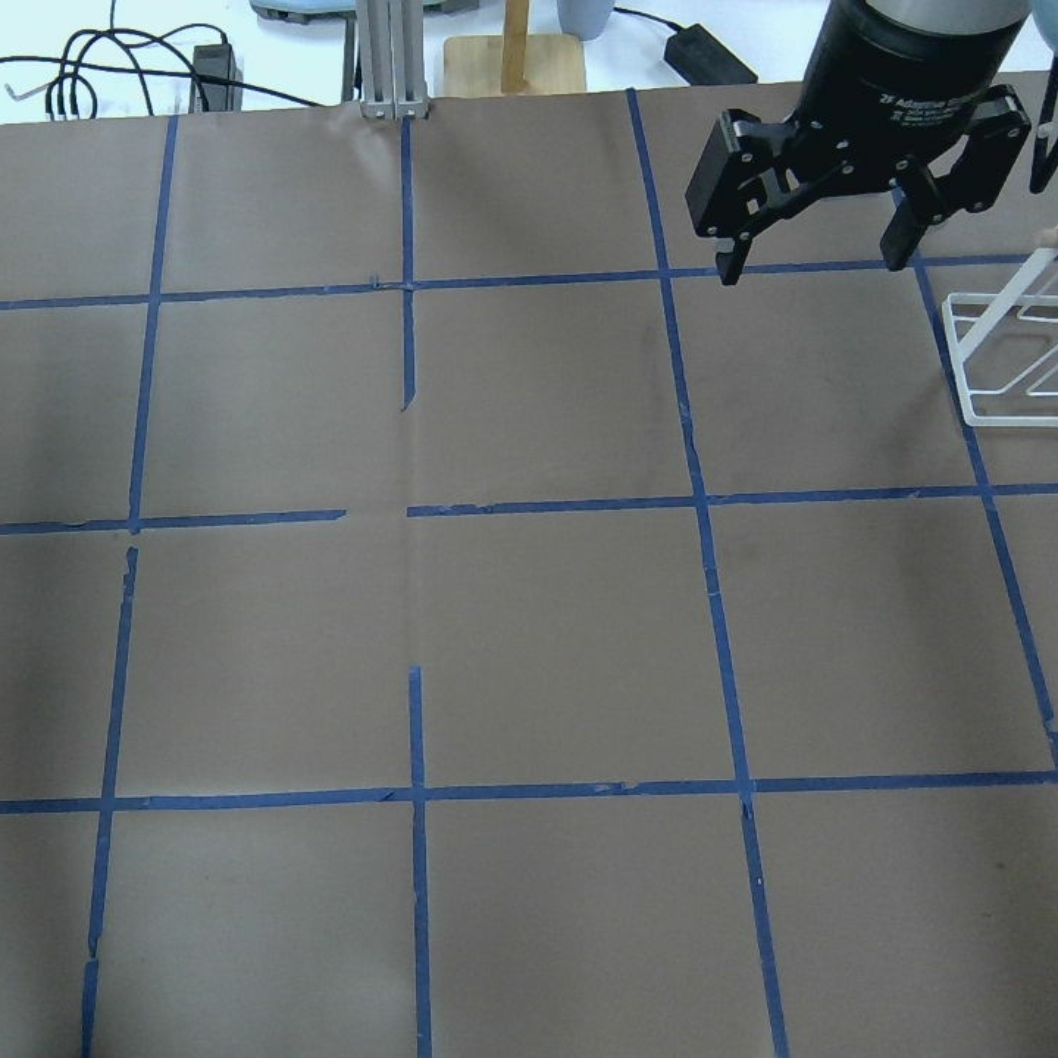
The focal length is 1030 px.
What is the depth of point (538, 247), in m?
0.991
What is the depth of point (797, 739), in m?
0.788
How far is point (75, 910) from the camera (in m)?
0.765
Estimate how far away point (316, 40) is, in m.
1.232
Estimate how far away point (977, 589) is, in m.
0.830
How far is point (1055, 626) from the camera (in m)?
0.813
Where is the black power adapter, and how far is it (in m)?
(694, 53), 1.163 m
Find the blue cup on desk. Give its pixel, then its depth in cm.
(582, 19), 117.8 cm
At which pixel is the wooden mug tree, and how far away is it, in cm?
(513, 60), 114.4 cm
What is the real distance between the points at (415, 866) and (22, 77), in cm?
103.2
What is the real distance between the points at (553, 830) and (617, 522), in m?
0.261
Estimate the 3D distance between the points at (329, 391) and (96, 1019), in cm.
54.2
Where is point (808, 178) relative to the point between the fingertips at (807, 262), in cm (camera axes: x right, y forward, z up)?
-3.1, -7.7, 2.0
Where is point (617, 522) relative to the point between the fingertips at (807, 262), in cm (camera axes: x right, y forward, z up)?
-4.0, 29.6, -14.3
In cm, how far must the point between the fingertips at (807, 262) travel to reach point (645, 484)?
33.2
